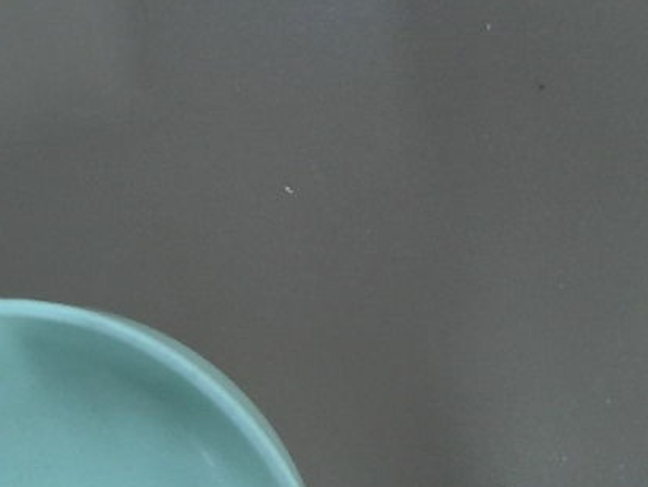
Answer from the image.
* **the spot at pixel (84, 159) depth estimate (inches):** 10.5
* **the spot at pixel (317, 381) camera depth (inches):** 10.4
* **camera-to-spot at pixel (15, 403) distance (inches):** 8.0
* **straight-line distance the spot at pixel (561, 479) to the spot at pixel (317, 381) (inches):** 3.5
